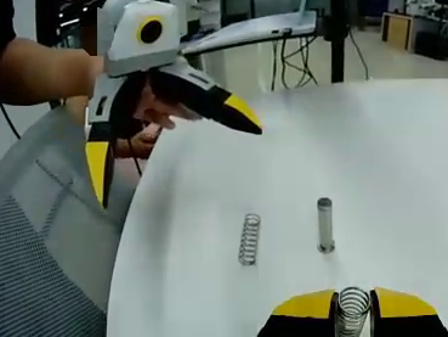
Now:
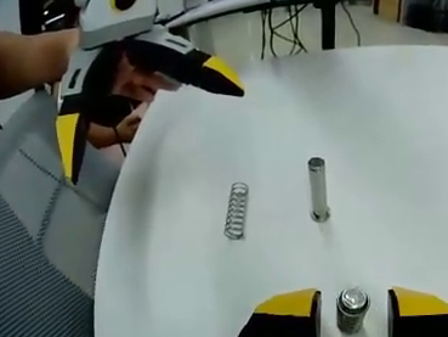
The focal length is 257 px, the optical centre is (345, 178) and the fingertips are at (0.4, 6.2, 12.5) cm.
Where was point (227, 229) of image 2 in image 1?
[241, 256]
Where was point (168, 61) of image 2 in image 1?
[189, 94]
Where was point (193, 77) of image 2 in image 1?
[214, 112]
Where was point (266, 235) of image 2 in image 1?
[276, 263]
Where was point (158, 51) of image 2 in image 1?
[181, 84]
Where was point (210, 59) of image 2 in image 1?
[230, 97]
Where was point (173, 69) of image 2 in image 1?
[194, 103]
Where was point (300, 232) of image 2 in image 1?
[307, 262]
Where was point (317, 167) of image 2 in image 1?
[325, 207]
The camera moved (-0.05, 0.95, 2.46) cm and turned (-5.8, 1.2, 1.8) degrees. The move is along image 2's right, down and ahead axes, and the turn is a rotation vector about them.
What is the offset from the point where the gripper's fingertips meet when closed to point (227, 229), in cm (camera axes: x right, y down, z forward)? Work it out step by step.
Same point in image 1: (241, 256)
Lens distortion: too large to triangulate
Estimated depth ≈ 19.0 cm
Right of the camera ≈ -9.6 cm
Down from the camera ≈ 4.2 cm
Offset = (right, down, depth) - fingertips = (-9.6, 4.2, 19.0) - (0.4, 6.2, 12.5) = (-10.0, -2.0, 6.5) cm
Between the fingers? no
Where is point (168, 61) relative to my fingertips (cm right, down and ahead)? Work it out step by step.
Same point in image 1: (189, 94)
Lens distortion: too large to triangulate
Estimated depth ≈ 17.3 cm
Right of the camera ≈ -16.0 cm
Down from the camera ≈ -10.5 cm
Offset = (right, down, depth) - fingertips = (-16.0, -10.5, 17.3) - (0.4, 6.2, 12.5) = (-16.4, -16.7, 4.8) cm
Between the fingers? no
